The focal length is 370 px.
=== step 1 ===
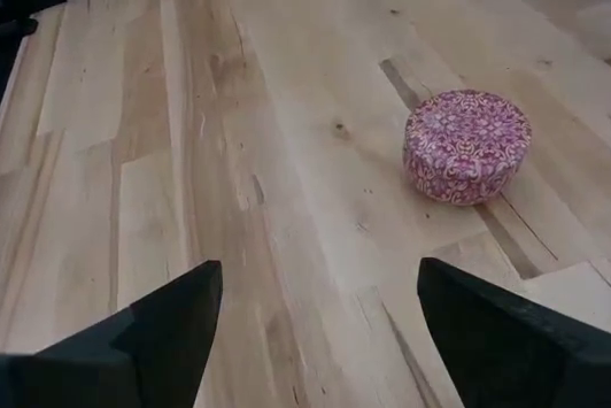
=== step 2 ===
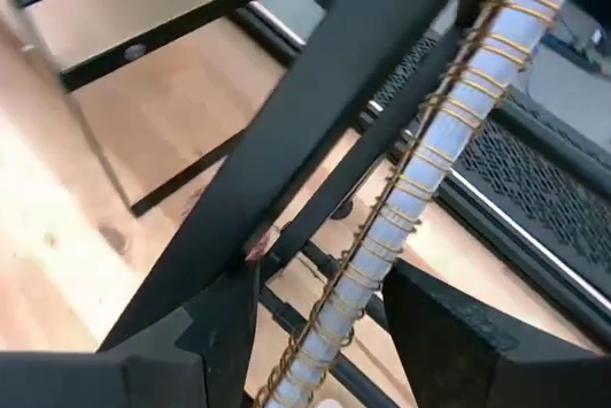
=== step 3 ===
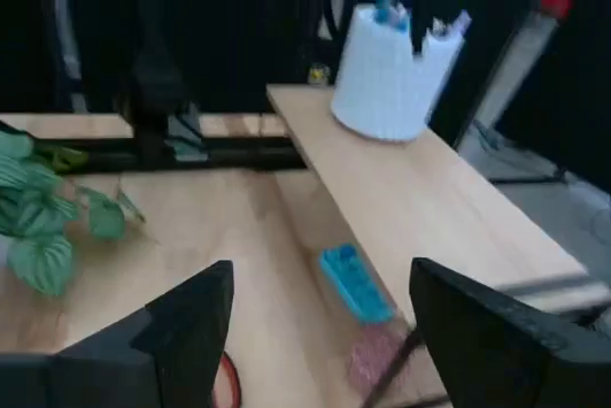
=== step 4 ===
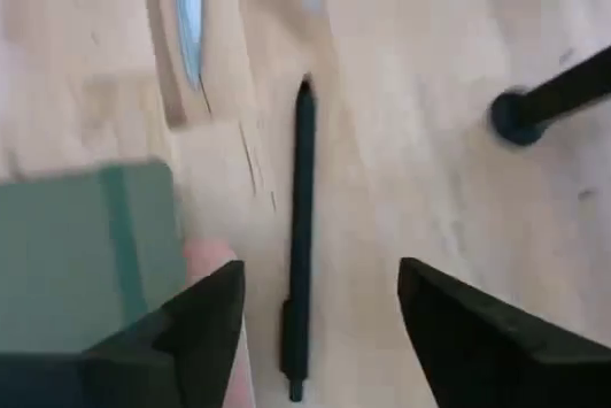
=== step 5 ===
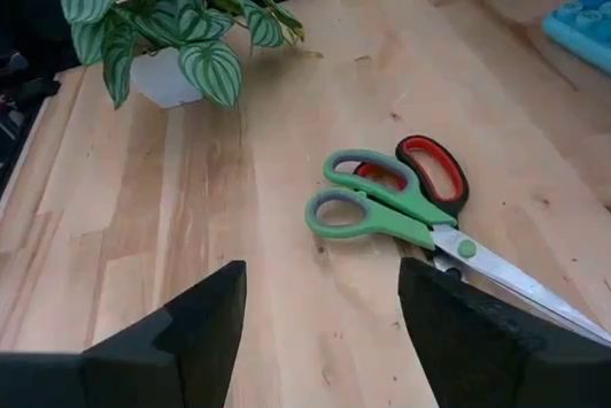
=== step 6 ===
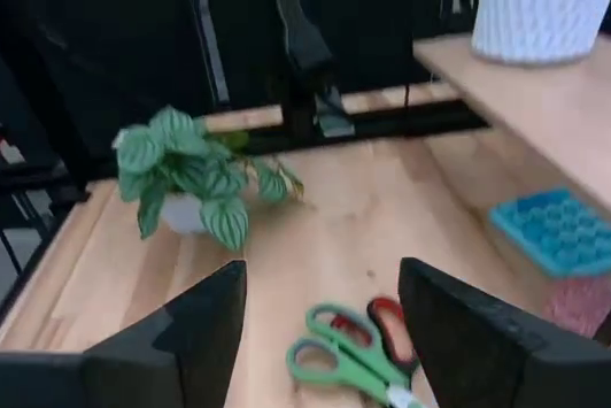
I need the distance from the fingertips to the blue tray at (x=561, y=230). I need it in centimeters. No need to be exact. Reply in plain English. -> 37 centimeters in a straight line.
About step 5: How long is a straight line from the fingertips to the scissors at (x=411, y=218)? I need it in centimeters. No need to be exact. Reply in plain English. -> 15 centimeters, roughly.
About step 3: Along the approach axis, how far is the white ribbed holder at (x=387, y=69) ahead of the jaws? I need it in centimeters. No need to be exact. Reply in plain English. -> 33 centimeters more.
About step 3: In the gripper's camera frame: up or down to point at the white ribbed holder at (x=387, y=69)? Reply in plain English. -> It's up.
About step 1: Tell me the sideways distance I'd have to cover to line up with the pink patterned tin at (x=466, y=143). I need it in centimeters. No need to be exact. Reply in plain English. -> Maybe 8 centimeters right.
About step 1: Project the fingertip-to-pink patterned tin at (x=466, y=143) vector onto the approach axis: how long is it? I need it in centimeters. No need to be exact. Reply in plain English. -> Around 9 centimeters forward.
